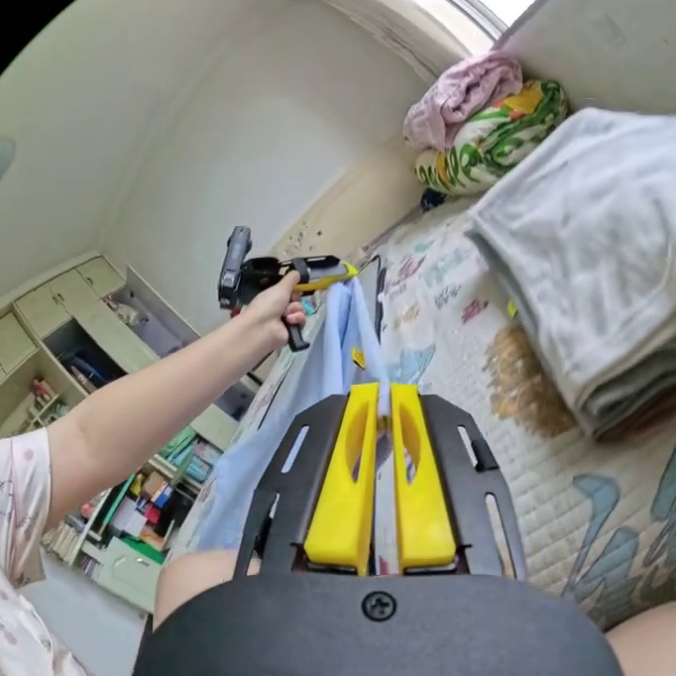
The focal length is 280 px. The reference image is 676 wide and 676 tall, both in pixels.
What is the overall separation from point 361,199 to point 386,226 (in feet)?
1.60

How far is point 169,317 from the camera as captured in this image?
4837 millimetres

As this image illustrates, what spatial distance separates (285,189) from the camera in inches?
146.23

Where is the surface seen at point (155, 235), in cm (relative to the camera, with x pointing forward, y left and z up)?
(424.0, 316.1, 189.0)

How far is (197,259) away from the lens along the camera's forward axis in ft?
14.25

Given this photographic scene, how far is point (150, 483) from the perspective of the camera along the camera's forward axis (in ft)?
10.80

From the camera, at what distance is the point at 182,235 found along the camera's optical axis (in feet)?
13.79

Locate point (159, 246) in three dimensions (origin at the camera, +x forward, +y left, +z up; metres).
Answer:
(4.316, 3.103, 1.703)

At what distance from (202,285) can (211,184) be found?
5.351ft

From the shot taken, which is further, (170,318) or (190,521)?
(170,318)

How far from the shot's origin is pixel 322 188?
3.62m

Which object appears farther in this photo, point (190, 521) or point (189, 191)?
point (189, 191)

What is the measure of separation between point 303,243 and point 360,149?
4.896 feet

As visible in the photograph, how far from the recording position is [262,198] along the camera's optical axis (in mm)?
3819

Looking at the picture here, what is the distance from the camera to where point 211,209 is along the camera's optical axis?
156.90 inches

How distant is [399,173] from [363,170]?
470 mm

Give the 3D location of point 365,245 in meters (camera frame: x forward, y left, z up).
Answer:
(3.659, -0.337, 1.240)

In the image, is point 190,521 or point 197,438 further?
point 197,438

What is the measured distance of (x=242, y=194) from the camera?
383.0 centimetres

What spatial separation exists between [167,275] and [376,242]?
360.6 cm

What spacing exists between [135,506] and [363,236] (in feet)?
16.75
